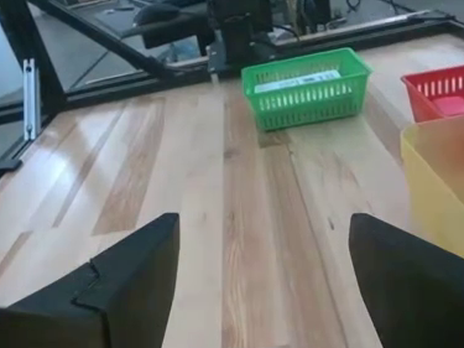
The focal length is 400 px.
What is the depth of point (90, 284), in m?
0.066
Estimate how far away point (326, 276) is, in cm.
29.1
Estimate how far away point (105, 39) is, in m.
0.720
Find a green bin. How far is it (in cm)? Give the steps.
Location: (307, 89)
Endpoints: (249, 101), (368, 78)
Size in pixels = √((368 - 249)² + (101 - 78)²) = 121 px
True size ≈ 14.1 cm
Distance = focal length × true size / size in pixels = 400 × 14.1 / 121 = 46.6 cm
